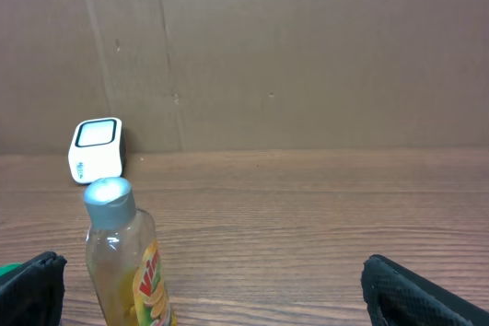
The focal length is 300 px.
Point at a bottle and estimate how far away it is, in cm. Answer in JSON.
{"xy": [123, 261], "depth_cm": 20.2}
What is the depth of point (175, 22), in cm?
54.9
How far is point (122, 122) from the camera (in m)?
0.653
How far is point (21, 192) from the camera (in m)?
0.544
